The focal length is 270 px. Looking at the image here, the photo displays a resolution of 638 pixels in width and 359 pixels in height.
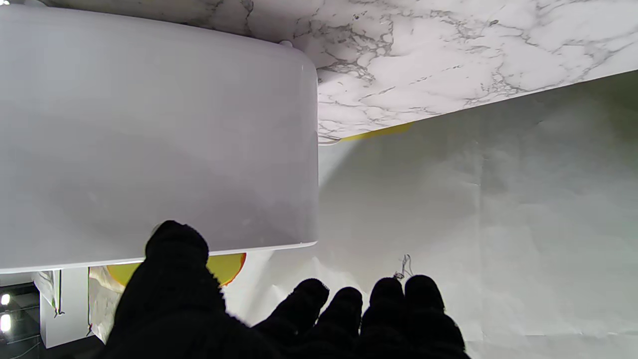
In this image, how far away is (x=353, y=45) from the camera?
23.4 centimetres

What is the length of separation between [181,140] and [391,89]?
0.25 meters

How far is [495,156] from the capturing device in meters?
0.54

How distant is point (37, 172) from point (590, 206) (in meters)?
0.67

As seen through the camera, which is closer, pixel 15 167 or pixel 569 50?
pixel 15 167

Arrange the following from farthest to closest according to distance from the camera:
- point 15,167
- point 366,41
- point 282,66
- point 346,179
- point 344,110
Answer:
point 346,179 → point 344,110 → point 366,41 → point 282,66 → point 15,167

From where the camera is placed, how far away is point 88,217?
155 mm

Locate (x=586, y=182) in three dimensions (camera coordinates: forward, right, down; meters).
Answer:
(0.445, 0.454, -0.013)

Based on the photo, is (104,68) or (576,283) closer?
(104,68)

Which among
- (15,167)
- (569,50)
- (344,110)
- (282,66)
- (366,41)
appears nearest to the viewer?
(15,167)

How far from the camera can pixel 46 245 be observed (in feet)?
0.49

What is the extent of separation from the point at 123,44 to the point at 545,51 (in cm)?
34.9

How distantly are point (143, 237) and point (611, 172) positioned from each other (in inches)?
25.33

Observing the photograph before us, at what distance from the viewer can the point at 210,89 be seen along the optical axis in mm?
183

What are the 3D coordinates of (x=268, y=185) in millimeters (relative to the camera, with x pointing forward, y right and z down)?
(197, -32, -4)

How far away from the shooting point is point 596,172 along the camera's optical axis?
43.9cm

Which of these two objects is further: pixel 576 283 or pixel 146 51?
pixel 576 283

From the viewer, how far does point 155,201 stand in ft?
0.55

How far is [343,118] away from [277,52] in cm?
22.1

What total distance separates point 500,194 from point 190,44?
22.12 inches

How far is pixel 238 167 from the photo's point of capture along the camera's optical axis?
0.19 metres

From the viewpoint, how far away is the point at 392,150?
724 millimetres

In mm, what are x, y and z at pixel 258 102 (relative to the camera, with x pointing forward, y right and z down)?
(196, -39, -64)
